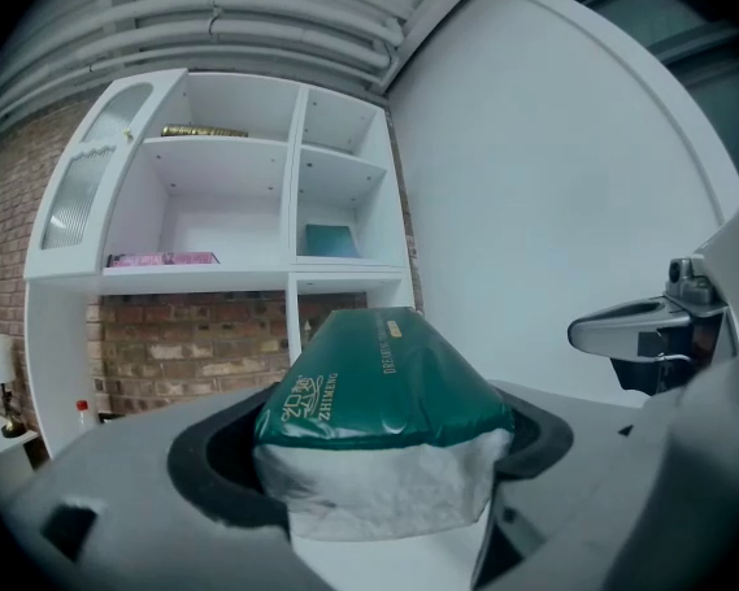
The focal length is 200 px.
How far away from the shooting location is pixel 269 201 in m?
0.588

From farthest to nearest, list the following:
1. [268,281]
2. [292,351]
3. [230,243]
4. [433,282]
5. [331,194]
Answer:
[433,282], [331,194], [230,243], [268,281], [292,351]

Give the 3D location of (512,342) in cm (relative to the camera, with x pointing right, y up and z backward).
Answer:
(48.0, -16.3, -56.1)

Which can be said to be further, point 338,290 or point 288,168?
point 338,290

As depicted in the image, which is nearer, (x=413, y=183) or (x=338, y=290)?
(x=338, y=290)

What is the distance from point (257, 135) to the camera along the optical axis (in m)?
0.569

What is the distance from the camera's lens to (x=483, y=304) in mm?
654

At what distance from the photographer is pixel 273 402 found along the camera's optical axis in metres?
0.071

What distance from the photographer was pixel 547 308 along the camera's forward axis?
1.510 ft

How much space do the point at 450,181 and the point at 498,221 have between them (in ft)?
0.991

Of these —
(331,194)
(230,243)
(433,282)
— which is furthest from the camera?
(433,282)

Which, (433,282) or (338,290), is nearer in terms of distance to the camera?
(338,290)

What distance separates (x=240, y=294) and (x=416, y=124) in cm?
120.8

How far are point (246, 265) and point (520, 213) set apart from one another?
2.538 feet

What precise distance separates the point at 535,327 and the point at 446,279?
0.399m

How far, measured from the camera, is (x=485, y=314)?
0.652 meters

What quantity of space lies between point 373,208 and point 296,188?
11.11 inches

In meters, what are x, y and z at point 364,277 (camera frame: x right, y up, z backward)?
(-0.012, 0.041, -0.443)

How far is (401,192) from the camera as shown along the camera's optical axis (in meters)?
0.964

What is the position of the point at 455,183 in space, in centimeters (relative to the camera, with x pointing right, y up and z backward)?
(35.9, 47.4, -71.3)

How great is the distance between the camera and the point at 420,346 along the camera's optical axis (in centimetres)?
10.4

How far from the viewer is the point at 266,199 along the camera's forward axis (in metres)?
0.584

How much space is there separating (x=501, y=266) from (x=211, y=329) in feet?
3.200
